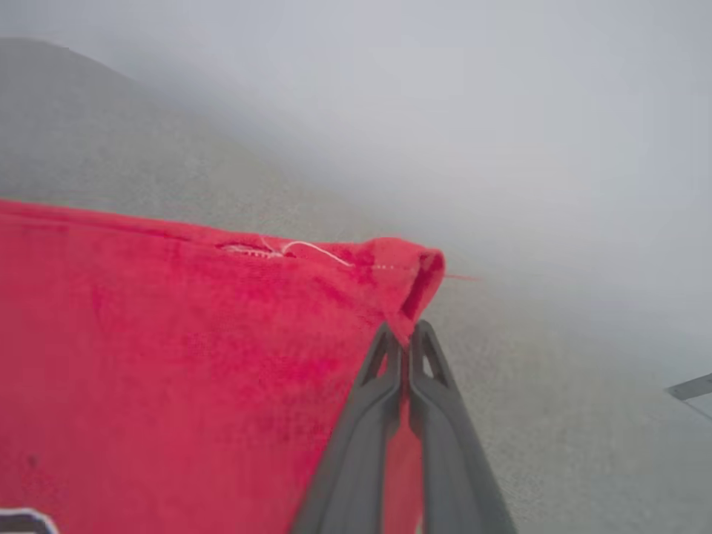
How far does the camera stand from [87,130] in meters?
0.363

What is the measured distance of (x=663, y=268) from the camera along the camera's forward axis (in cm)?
32.2

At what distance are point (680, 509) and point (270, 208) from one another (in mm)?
397

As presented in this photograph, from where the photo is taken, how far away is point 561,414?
0.259m

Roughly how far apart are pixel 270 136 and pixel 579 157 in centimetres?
36.4

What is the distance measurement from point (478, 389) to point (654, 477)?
0.484 ft

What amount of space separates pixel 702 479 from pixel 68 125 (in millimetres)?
623

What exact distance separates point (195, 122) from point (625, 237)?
441mm

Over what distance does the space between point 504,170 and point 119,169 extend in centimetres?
35.1

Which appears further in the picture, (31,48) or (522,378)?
(31,48)

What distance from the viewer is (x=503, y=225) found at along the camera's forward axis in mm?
399

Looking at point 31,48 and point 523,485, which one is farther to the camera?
point 31,48

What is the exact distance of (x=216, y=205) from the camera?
1.070 feet

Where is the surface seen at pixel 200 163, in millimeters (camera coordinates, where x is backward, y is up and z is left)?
(-353, 94, 141)

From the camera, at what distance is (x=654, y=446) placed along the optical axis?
0.835 feet

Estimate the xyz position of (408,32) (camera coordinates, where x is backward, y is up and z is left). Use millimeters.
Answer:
(-299, 195, -43)

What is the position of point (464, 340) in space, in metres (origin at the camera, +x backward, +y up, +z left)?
(-0.281, -0.058, -0.085)

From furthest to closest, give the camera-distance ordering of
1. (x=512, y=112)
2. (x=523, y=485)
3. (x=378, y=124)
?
(x=378, y=124) → (x=512, y=112) → (x=523, y=485)

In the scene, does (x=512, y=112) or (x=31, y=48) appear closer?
(x=512, y=112)

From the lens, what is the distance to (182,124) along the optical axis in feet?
1.255

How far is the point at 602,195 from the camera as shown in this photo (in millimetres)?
312

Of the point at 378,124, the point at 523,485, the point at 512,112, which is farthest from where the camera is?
the point at 378,124

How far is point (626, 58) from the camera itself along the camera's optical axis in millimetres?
229
